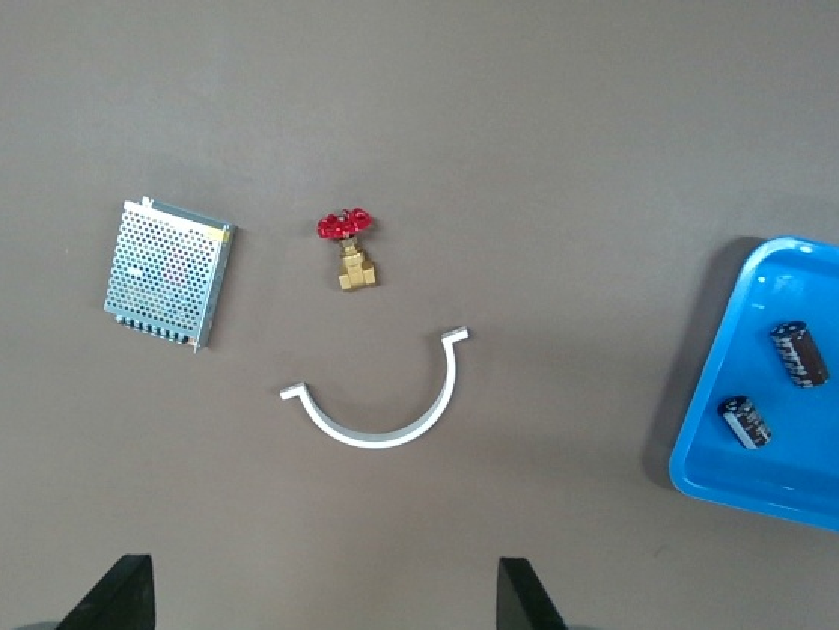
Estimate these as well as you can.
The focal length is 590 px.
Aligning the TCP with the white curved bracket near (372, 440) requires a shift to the right.
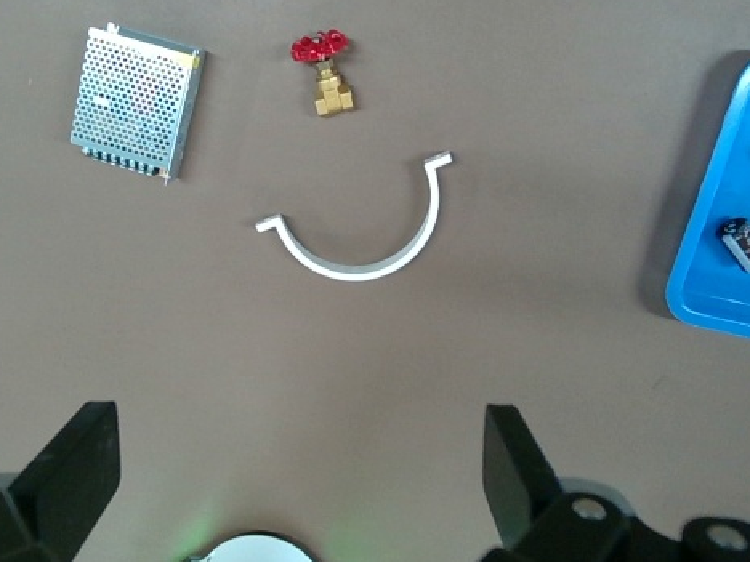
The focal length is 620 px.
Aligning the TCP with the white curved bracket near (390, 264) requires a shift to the right.
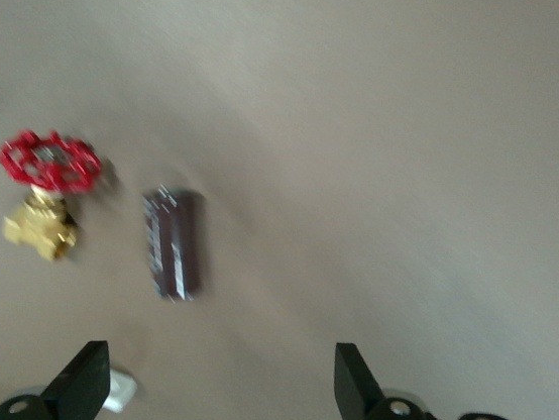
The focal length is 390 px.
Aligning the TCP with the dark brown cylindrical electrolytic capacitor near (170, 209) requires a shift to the left.
